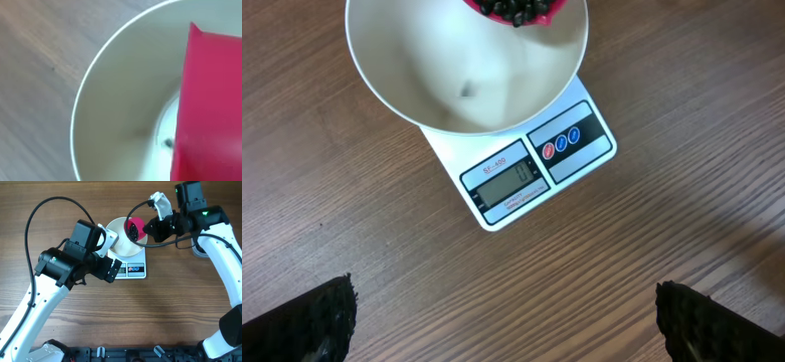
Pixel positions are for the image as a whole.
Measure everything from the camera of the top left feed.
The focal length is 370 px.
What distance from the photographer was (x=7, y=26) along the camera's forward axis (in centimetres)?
46.8

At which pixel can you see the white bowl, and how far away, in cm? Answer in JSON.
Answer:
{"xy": [119, 134], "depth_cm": 28.4}

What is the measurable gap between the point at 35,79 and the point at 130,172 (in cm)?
19.1

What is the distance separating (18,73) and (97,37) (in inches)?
4.14

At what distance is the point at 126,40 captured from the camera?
26.4 centimetres

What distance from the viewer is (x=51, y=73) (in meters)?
0.41

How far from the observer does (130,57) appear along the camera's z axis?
0.899 feet

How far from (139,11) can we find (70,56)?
89mm

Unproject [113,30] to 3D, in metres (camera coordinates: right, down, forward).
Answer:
(-0.007, -0.062, 0.394)

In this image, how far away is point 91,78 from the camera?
26.2 cm

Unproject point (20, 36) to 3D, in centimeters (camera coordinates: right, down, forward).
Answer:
(-11.5, -6.2, 45.2)

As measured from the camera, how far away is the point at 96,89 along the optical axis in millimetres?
267

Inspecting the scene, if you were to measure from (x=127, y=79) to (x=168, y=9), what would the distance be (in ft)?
0.20

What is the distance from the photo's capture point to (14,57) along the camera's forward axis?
44.7cm

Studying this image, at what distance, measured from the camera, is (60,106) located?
39.6 cm
